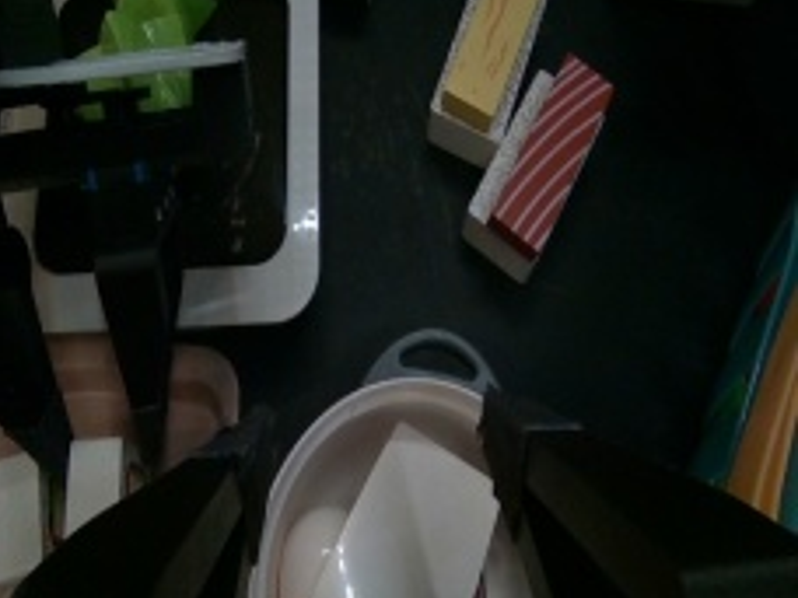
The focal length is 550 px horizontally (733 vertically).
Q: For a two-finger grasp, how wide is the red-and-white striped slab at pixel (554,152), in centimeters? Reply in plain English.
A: The width of the red-and-white striped slab at pixel (554,152) is 2.8 cm.
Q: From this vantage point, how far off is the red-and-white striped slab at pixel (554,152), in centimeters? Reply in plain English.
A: From where the picture was taken, the red-and-white striped slab at pixel (554,152) is about 26.2 cm away.
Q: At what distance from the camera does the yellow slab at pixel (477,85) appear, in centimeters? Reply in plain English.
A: The estimated depth of the yellow slab at pixel (477,85) from the camera is 26.4 cm.
